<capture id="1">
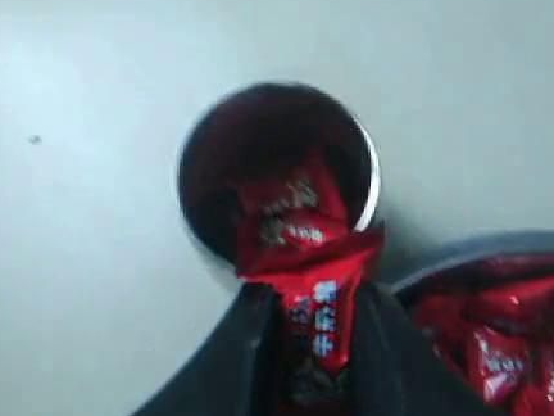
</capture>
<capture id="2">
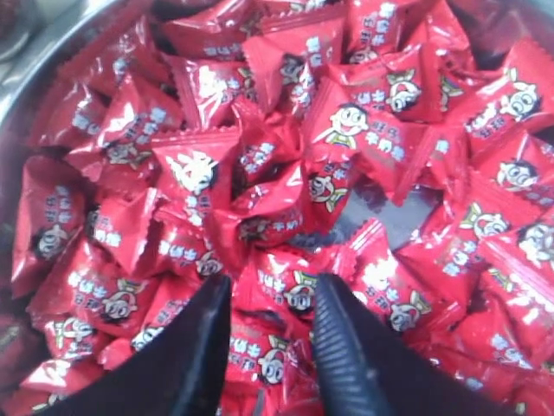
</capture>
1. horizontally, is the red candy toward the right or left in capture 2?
left
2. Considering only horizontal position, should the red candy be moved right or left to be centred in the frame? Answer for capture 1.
left
